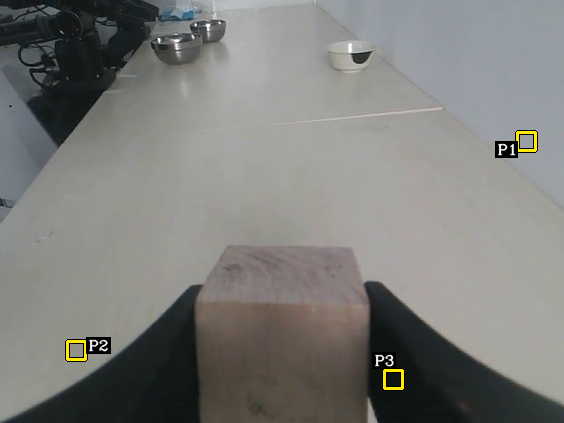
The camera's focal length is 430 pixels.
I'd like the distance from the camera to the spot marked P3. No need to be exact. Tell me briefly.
Approximately 93 mm.
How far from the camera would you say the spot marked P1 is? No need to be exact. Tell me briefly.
Around 601 mm.
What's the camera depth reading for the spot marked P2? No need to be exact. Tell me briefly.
The spot marked P2 sits about 394 mm away.
